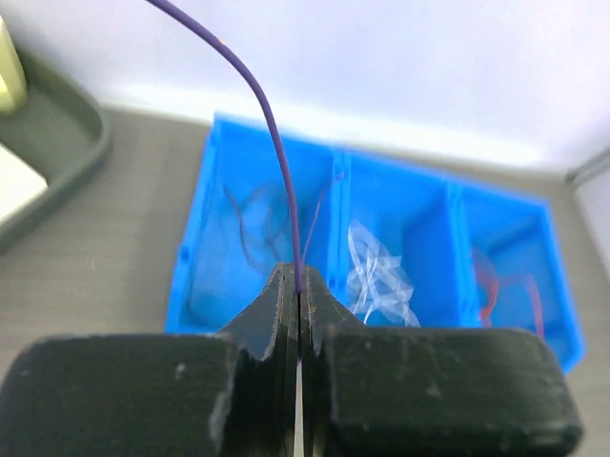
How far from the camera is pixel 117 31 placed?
1.475 feet

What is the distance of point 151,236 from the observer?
44.6cm

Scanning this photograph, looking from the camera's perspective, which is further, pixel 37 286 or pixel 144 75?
pixel 144 75

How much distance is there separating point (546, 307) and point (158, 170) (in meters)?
0.525

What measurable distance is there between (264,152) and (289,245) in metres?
0.123

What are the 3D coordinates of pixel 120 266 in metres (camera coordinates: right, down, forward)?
(-0.210, 0.040, 0.421)

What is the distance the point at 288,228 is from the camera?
0.500m

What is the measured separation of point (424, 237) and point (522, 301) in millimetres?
161

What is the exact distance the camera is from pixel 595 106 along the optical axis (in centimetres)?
60.6

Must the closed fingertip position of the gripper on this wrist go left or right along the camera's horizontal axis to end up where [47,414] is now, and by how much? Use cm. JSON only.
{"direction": "left", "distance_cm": 1.7}

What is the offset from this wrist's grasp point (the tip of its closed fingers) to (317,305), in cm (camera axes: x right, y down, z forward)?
(0.6, 0.1, -5.0)

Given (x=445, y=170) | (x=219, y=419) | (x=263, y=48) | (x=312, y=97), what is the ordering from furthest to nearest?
(x=445, y=170) → (x=312, y=97) → (x=263, y=48) → (x=219, y=419)

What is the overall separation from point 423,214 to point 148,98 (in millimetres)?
425

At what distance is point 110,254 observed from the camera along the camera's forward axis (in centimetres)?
42.2

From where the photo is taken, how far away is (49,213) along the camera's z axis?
16.15 inches

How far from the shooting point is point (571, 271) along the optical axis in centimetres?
63.0

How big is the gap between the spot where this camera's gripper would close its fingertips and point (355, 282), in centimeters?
31.0

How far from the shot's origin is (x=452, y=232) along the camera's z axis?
43.9 centimetres

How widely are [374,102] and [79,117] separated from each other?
0.408 meters

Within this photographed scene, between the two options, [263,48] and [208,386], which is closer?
[208,386]

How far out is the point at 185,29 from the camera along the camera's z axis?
1.483 ft

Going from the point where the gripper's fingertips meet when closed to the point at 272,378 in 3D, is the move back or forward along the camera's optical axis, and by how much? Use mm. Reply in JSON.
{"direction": "back", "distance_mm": 102}

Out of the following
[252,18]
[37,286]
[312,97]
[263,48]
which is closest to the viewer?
[37,286]

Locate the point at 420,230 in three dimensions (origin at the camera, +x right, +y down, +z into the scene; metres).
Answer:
(0.155, 0.000, 0.505)

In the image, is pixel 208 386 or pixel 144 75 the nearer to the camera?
pixel 208 386

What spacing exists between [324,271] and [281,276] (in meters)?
0.253

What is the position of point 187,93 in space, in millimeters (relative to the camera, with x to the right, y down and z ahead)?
(-173, -199, 542)
